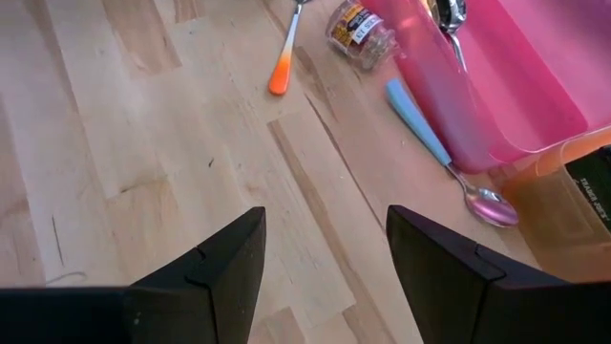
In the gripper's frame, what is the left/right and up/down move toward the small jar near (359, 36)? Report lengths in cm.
To line the gripper up with the small jar near (359, 36) in its own frame, it should move 3.6 centimeters to the right and 6.9 centimeters up.
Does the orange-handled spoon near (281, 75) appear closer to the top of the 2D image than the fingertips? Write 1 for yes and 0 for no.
1.
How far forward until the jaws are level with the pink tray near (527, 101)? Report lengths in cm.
21.9 centimeters forward.
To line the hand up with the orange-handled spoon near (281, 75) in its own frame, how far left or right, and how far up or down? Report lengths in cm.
Go 3.1 centimeters to the left and 3.7 centimeters up.
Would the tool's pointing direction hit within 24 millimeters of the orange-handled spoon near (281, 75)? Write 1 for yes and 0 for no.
0
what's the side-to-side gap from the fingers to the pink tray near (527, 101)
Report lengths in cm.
21.4 centimeters to the right or so.
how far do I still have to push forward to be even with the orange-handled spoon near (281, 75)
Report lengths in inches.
Something like 7.5 inches.
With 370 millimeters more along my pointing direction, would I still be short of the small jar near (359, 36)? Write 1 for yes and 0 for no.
0
